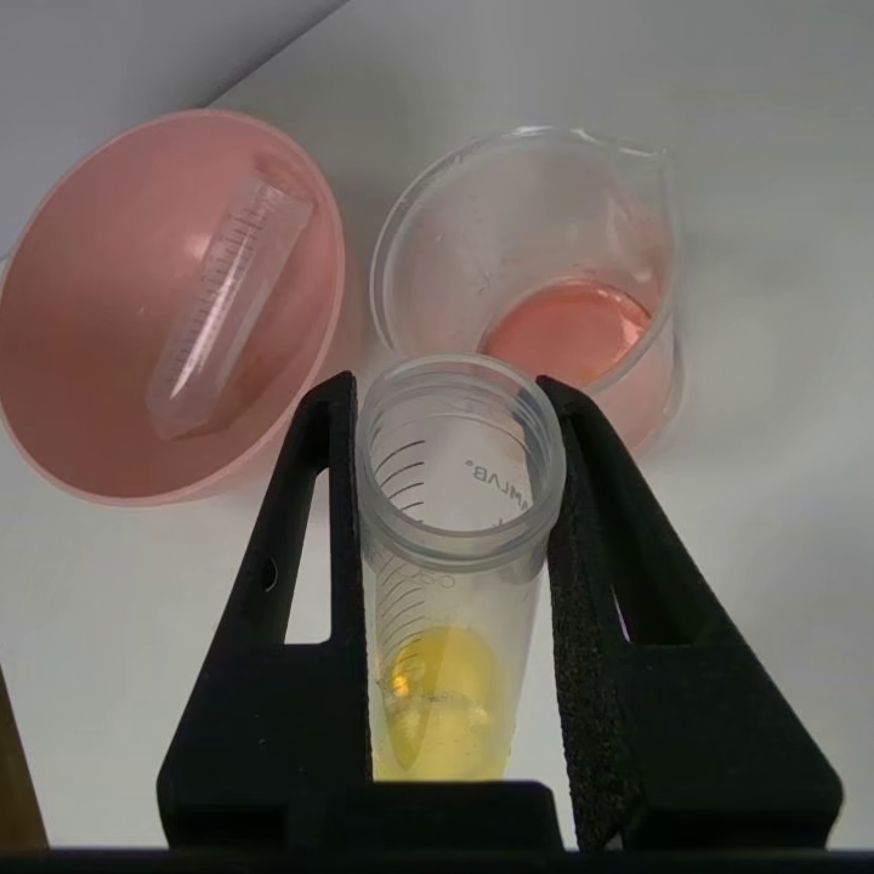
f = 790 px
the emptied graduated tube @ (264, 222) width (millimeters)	27
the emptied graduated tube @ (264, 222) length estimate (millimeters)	113
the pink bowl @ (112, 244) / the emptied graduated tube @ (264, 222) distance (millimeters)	71
